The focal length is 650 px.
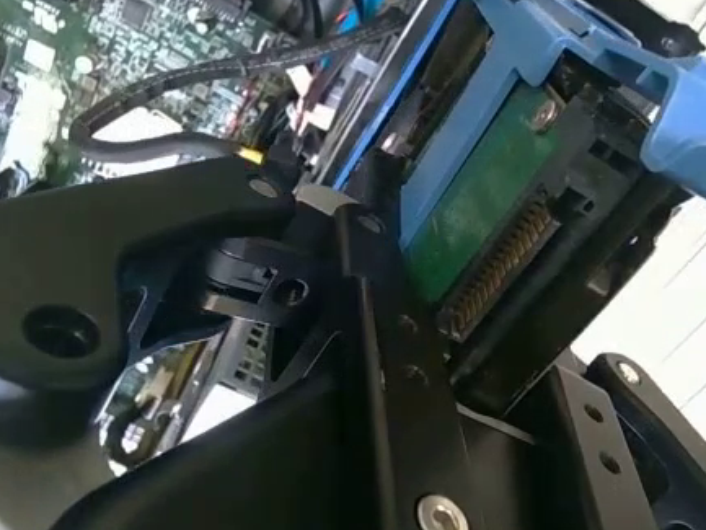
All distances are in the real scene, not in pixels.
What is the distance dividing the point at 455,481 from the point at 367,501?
11 mm

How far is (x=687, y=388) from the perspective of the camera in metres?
0.42

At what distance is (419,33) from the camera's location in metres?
0.18

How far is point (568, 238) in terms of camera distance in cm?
9.1

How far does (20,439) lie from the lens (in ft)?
0.23

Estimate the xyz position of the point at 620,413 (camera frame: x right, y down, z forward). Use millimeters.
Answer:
(47, 26, 112)

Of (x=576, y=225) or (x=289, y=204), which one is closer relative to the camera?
(x=576, y=225)

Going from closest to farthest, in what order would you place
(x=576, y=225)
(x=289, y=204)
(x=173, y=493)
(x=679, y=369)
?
(x=173, y=493) → (x=576, y=225) → (x=289, y=204) → (x=679, y=369)

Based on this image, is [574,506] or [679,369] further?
[679,369]

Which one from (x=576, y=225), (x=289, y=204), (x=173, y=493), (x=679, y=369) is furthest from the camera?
(x=679, y=369)

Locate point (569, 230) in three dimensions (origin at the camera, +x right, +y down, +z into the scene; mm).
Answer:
(31, -5, 91)

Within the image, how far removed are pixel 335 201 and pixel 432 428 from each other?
57mm

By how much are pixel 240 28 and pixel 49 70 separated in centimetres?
10.4

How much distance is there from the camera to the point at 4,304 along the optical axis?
69 mm

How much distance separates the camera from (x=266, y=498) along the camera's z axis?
0.226ft

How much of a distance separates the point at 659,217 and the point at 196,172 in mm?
72

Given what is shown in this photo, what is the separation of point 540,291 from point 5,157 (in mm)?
353

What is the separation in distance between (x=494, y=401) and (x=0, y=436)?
0.228 ft

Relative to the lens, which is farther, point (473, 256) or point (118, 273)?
point (473, 256)

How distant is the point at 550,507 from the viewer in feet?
0.28

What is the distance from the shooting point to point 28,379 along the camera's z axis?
0.07 metres

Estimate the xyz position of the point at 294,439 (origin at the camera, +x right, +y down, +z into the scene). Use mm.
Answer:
(-7, 20, 77)

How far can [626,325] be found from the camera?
0.40 m
